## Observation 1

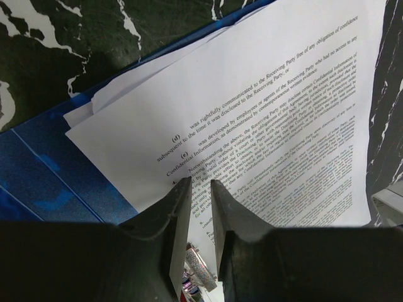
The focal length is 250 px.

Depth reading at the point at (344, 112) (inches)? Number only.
8
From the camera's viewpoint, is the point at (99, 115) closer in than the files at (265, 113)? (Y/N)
Y
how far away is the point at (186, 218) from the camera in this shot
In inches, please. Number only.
5
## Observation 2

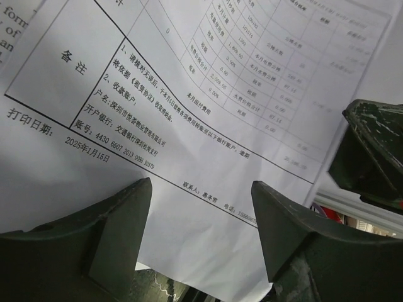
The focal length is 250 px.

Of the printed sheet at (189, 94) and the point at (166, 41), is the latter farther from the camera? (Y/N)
N
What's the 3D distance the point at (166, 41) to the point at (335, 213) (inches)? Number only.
26
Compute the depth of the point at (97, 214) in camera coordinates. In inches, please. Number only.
3
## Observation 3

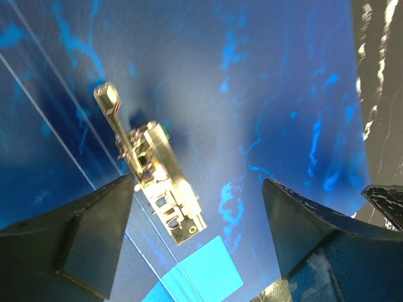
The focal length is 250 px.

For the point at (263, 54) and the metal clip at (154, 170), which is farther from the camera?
point at (263, 54)
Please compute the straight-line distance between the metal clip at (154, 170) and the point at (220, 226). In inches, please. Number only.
4
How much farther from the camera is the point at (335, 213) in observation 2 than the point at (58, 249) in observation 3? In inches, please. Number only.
23
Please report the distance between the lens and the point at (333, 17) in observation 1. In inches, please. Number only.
6
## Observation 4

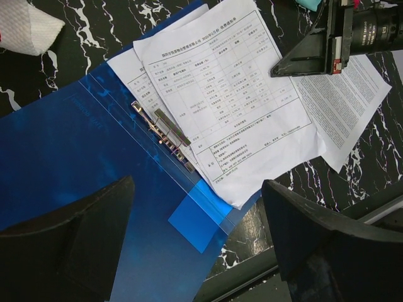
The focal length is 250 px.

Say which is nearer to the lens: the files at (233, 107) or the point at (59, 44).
point at (59, 44)
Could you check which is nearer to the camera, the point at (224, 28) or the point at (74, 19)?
point at (74, 19)
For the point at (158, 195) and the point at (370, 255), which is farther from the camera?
point at (158, 195)
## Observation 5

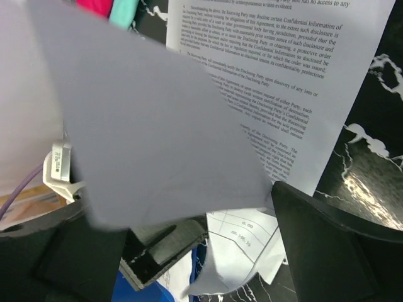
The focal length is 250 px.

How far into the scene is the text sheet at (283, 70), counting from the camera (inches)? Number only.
7
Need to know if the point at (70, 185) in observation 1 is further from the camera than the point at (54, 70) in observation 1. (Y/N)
Y
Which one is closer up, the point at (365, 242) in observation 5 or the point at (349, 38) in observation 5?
point at (365, 242) in observation 5
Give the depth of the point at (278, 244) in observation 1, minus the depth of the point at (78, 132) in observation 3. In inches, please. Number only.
-4
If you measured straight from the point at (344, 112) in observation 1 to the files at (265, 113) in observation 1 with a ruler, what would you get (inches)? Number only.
4
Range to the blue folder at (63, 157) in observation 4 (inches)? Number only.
12
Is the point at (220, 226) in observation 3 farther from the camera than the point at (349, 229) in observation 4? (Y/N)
Y
